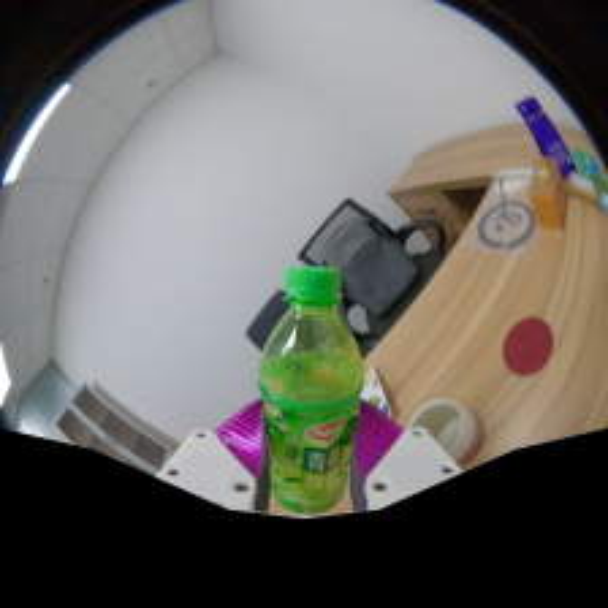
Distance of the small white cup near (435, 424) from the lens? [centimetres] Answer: 23.5 centimetres or so.
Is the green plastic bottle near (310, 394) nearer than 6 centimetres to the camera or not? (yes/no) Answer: no
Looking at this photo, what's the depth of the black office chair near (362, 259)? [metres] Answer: Looks like 1.002 metres.
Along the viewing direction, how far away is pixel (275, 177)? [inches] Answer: I'd estimate 53.4 inches.
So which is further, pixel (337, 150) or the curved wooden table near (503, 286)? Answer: It would be pixel (337, 150).
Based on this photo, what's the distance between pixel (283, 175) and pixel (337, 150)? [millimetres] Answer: roughly 408 millimetres
